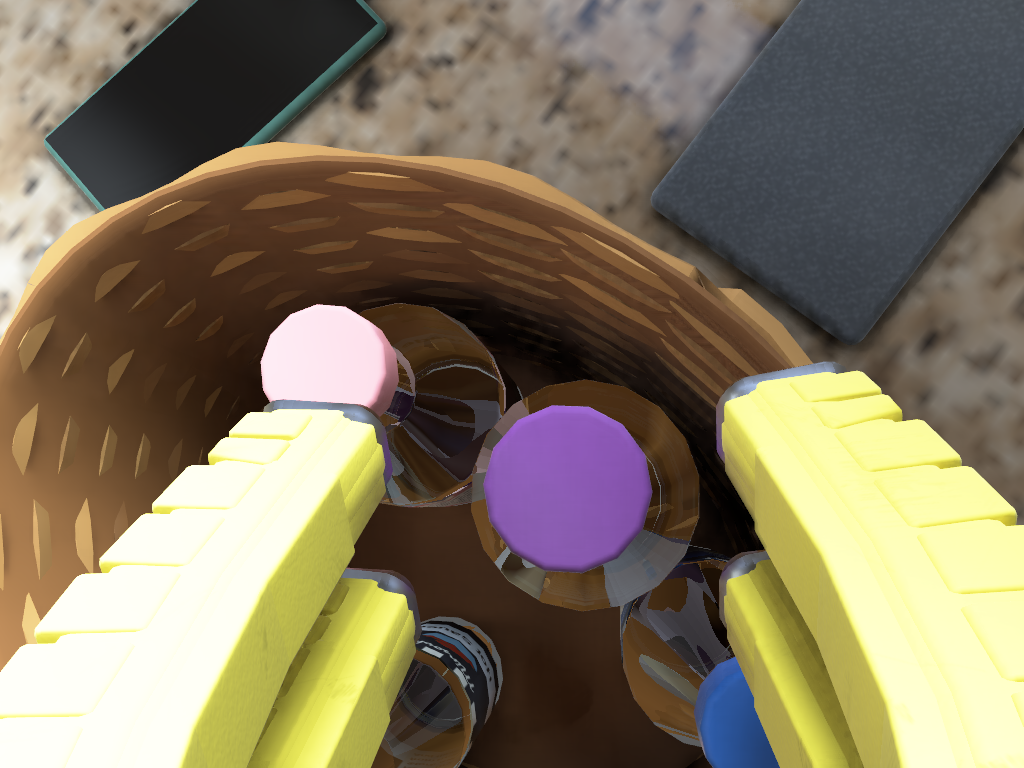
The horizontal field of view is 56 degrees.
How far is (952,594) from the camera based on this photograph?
0.294ft

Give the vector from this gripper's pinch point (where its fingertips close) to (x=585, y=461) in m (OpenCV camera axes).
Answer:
(0.005, -0.009, 0.015)

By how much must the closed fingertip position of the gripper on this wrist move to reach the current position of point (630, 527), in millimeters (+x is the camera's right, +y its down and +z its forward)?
(12, 1, 13)

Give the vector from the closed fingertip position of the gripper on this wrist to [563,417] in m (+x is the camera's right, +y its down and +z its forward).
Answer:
(0.002, -0.017, 0.016)

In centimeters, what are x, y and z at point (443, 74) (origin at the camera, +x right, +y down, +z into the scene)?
(-2.9, -13.1, 41.1)

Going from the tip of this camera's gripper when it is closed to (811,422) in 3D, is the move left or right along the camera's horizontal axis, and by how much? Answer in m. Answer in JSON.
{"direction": "right", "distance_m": 0.031}

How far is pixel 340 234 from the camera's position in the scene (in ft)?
0.88

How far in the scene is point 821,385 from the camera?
0.13 metres

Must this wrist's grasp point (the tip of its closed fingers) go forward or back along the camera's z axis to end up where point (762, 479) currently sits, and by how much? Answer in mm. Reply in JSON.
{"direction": "back", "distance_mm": 27}

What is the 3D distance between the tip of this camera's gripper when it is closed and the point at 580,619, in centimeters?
23.8

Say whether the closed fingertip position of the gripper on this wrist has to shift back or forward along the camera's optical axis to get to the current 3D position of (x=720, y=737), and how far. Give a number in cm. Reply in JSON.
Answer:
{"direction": "forward", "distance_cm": 2.7}

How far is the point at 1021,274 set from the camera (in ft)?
1.23

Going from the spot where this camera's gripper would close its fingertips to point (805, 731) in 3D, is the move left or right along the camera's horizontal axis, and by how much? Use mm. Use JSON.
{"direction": "right", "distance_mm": 28}

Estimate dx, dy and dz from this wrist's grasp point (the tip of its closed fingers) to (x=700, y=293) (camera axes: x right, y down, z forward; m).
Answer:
(0.035, -0.042, 0.071)

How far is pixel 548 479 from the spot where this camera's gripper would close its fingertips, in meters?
0.02

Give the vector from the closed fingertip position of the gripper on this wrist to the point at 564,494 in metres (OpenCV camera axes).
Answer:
(0.002, -0.004, 0.015)

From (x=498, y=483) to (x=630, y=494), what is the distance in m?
0.02

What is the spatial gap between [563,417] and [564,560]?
0.02 m

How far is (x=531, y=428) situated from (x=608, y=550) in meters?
0.02

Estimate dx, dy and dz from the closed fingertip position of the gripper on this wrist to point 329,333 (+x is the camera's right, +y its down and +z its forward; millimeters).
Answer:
(-46, -33, 64)
